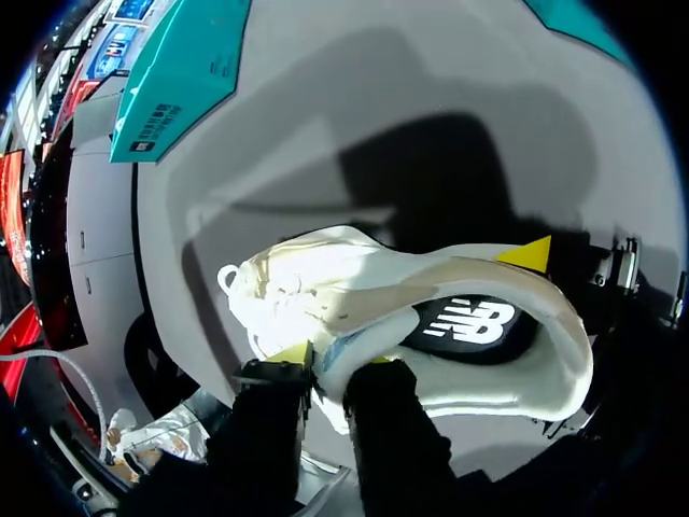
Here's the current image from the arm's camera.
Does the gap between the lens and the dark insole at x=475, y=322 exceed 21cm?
no

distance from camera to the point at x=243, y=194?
25.4cm

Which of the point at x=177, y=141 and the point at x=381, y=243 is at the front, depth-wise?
the point at x=381, y=243

